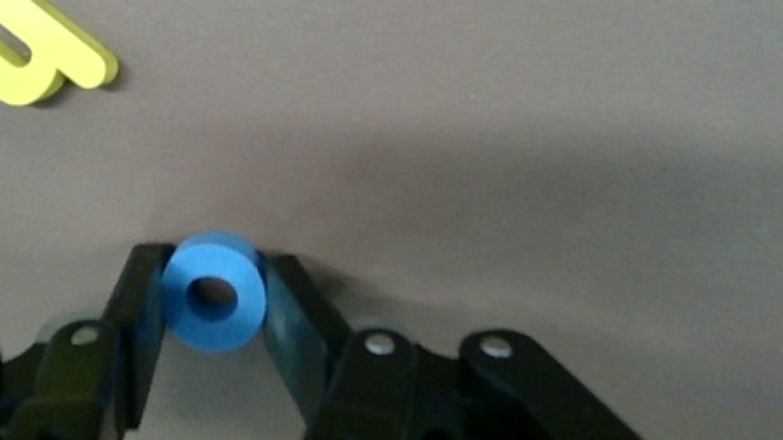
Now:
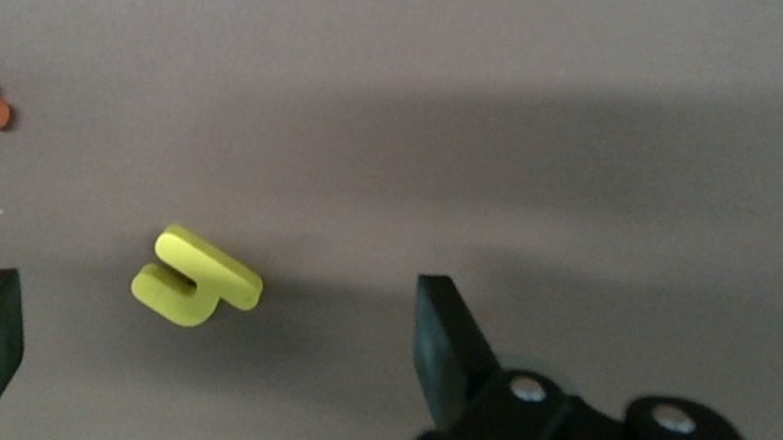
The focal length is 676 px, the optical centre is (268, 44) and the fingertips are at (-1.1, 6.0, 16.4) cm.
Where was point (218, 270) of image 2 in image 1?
[61, 36]
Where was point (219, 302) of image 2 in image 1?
[56, 76]
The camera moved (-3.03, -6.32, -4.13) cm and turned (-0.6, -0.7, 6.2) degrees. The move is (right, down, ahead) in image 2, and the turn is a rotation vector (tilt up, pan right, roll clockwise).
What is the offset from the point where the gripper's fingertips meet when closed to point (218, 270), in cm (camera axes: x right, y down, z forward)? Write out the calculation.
Same point in image 1: (61, 36)
Lens distortion: small
Without the rotation = (61, 36) rotated by (0.6, 0.7, -6.2) degrees = (70, 51)
Parallax in y = 51 − 270 = -219 px
Pixels from centre = 51 − 44 = 7 px
Depth = (focal length × move down − pixels from centre × move ahead) / parallax = (676 × (-6.32) − 7 × (-4.13)) / (-219) = (-4272.32 − (-28.91)) / (-219) = -4243.41 / (-219) = 19.4 cm
Right of the camera = (x − centre x) × depth / focal length = (218 − 268) × 19.4 / 676 = -1.4 cm
Down from the camera = (y − centre y) × depth / focal length = (270 − 44) × 19.4 / 676 = 6.5 cm
From the fingertips = (right, down, depth) − fingertips = (-1.4, 6.5, 19.4) − (-1.1, 6.0, 16.4) = (-0.3, 0.5, 3.0) cm
If I closed now, would that point be between the fingertips? no
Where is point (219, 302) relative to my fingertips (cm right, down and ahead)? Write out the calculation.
Same point in image 1: (56, 76)
Lens distortion: small
Without the rotation = (56, 76) rotated by (0.6, 0.7, -6.2) degrees = (69, 91)
Parallax in y = 91 − 302 = -211 px
Pixels from centre = 91 − 44 = 47 px
Depth = (focal length × move down − pixels from centre × move ahead) / parallax = (676 × (-6.32) − 47 × (-4.13)) / (-211) = (-4272.32 − (-194.11)) / (-211) = -4078.21 / (-211) = 19.3 cm
Right of the camera = (x − centre x) × depth / focal length = (219 − 268) × 19.3 / 676 = -1.4 cm
Down from the camera = (y − centre y) × depth / focal length = (302 − 44) × 19.3 / 676 = 7.4 cm
From the fingertips = (right, down, depth) − fingertips = (-1.4, 7.4, 19.3) − (-1.1, 6.0, 16.4) = (-0.3, 1.4, 2.9) cm
If I closed now, would that point be between the fingertips? no
